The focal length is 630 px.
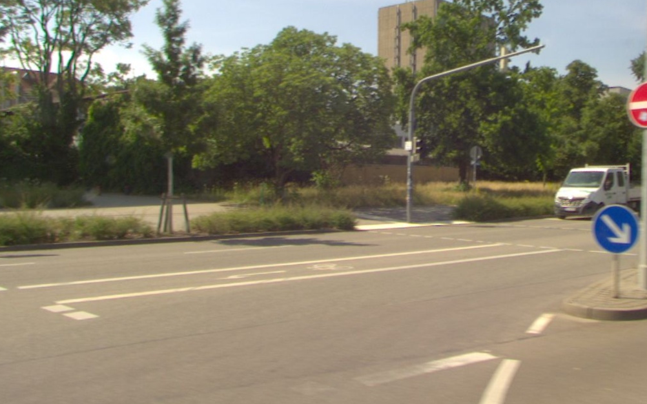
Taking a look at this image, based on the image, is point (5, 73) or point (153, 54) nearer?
point (153, 54)

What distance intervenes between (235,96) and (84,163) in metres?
17.5

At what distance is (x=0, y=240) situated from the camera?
53.1 feet

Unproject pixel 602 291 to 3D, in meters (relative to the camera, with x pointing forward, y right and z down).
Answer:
(8.01, 3.65, 1.12)

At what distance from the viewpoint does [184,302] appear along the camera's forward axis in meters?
8.52

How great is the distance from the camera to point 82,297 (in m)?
9.07

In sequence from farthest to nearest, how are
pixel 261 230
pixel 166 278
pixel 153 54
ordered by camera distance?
pixel 261 230 > pixel 153 54 > pixel 166 278

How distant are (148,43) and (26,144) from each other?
32131mm

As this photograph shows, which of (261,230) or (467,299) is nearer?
(467,299)

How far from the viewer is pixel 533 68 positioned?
40522 millimetres

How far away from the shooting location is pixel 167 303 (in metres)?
8.49

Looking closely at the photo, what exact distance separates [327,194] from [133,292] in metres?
22.2

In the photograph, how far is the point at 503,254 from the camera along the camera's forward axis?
14117 millimetres

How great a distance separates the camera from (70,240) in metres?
17.2

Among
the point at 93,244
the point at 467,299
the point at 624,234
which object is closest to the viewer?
the point at 624,234

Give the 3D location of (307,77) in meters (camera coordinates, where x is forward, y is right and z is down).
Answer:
(26.14, -0.65, -4.91)

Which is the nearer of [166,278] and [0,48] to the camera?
[166,278]

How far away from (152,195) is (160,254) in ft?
72.1

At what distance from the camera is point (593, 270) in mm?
11334

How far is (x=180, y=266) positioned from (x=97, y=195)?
2433 centimetres

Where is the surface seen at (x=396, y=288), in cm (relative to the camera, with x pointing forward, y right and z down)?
(955, 112, 125)

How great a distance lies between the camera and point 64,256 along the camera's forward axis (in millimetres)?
14423

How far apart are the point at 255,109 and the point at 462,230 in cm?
1065
